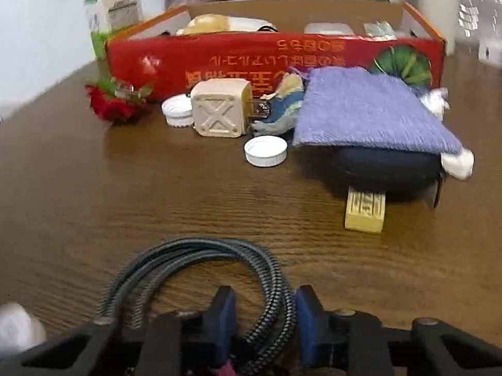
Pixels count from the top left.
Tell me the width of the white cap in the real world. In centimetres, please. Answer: 3.0 cm
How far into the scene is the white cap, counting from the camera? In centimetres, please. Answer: 26.4 cm
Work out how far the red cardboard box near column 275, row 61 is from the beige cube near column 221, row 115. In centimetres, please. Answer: 7.6 cm
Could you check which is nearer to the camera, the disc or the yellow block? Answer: The disc
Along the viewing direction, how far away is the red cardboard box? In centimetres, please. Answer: 32.1 cm
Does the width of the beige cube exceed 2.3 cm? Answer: Yes
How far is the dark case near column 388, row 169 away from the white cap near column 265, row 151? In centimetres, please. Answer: 9.5 cm
